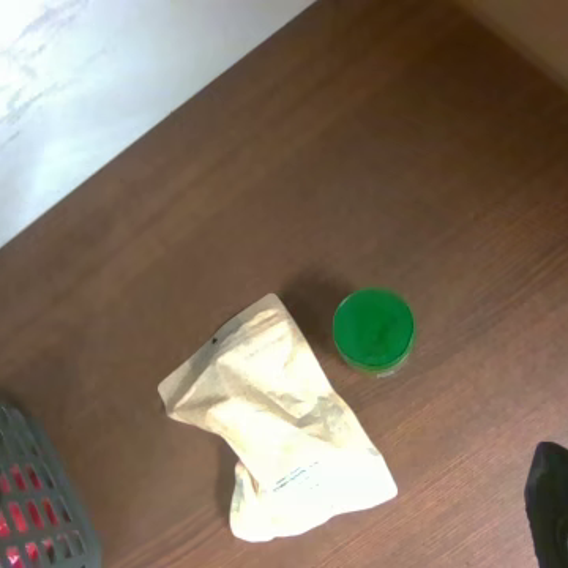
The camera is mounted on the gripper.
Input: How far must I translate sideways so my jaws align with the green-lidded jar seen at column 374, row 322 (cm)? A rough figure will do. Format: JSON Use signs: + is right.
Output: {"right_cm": 9}
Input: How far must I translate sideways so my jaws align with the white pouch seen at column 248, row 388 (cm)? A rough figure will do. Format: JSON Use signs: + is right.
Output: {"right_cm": -2}
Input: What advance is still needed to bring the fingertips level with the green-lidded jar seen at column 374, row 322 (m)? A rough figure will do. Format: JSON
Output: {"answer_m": 0.29}
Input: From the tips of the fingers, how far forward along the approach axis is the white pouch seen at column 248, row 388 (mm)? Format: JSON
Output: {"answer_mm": 316}
